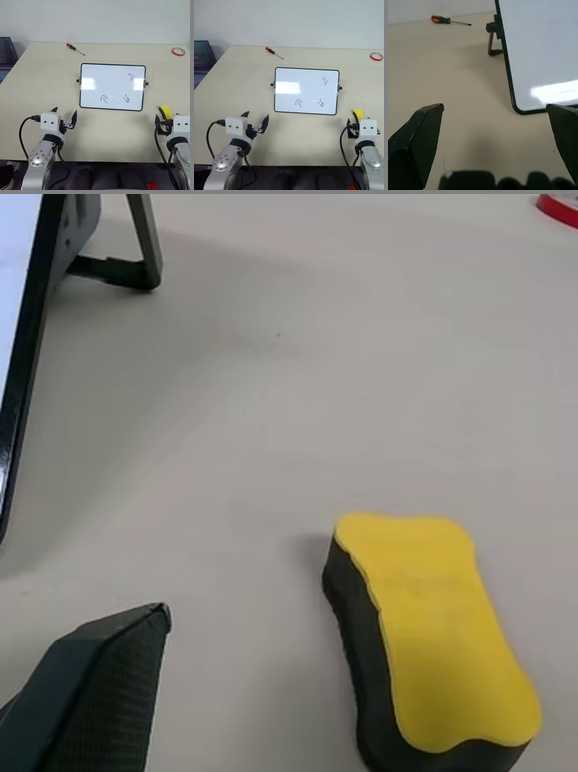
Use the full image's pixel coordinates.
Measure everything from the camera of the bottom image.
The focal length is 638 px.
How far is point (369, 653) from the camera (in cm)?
14.1
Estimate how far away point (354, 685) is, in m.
0.15
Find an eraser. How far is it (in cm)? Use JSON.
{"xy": [427, 648], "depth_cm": 13.7}
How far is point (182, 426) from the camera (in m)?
0.20
